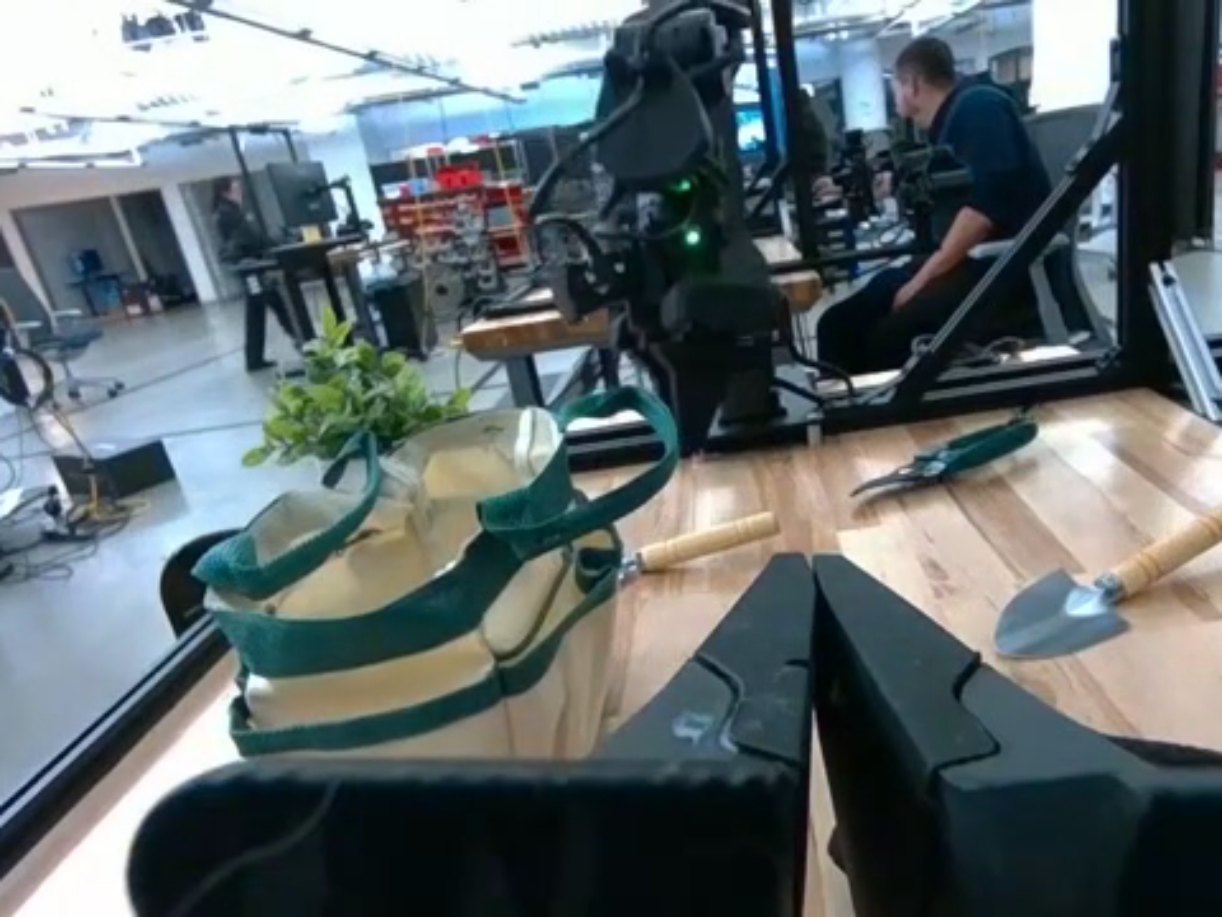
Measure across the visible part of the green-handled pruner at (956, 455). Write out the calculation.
True span ≈ 16.5 cm
Edge pixels: (852, 496), (1034, 426)
Apparent span = √((1034 - 852)² + (496 - 426)²) = 195 px
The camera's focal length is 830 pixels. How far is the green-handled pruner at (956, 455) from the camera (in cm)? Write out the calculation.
Distance = focal length · true span / apparent span = 830 · 16.5 / 195 = 70.2 cm
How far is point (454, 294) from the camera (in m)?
4.194
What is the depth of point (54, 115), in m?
3.939
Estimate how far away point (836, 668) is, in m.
0.087
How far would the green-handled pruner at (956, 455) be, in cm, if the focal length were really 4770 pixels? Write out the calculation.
Distance = focal length · true span / apparent span = 4770 · 16.5 / 195 = 403.6 cm
